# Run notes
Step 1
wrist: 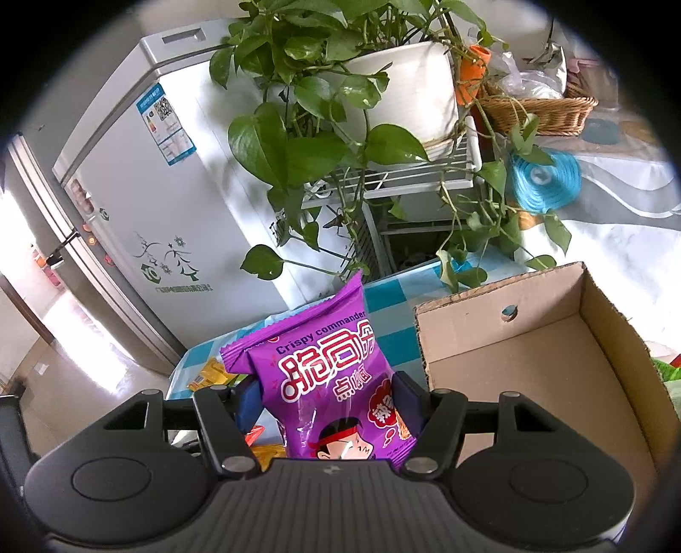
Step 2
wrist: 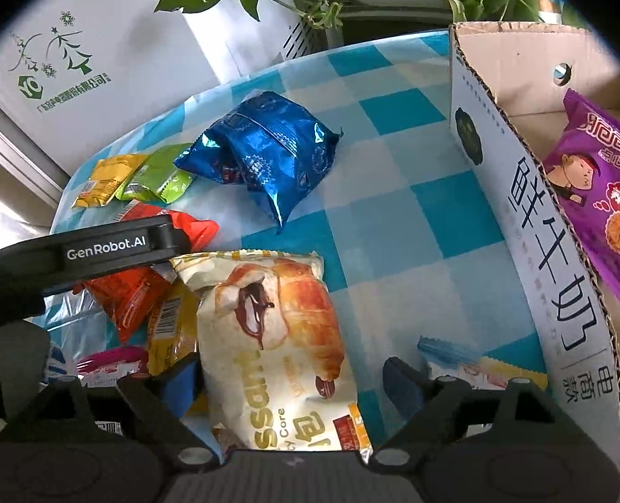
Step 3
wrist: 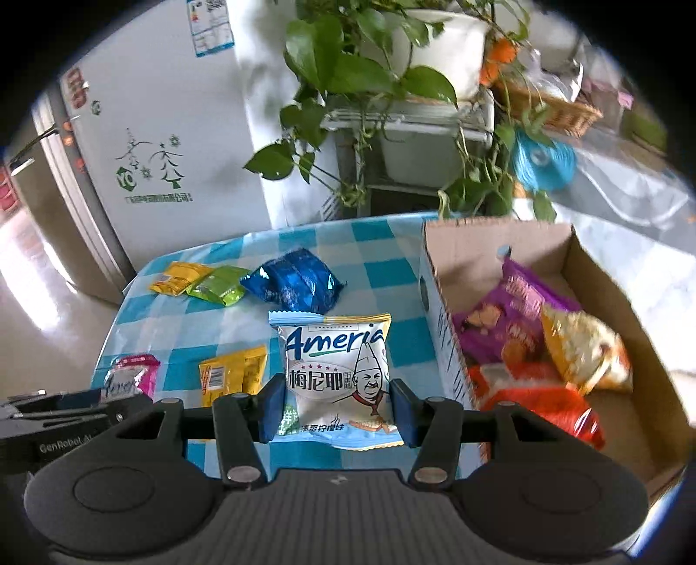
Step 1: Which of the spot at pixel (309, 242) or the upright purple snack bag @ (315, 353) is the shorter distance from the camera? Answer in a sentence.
The upright purple snack bag @ (315, 353) is closest.
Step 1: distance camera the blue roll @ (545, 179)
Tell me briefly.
Around 321 mm.
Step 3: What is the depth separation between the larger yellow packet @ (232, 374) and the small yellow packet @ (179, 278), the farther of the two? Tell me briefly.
125 mm, approximately.
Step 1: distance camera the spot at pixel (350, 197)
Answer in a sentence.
The depth is 355 mm.
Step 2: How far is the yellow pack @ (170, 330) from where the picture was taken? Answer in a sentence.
It's about 175 mm away.
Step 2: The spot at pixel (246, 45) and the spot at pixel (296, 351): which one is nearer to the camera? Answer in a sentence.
The spot at pixel (296, 351) sits closer.
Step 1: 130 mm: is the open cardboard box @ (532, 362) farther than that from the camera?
Yes
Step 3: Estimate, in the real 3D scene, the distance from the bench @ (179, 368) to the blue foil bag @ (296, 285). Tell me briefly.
Close to 147 mm.
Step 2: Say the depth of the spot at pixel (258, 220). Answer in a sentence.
I'd estimate 220 mm.
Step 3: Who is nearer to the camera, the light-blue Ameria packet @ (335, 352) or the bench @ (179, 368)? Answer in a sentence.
Pretty sure it's the light-blue Ameria packet.
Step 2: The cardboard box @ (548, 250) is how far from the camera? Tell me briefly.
Around 121 mm.
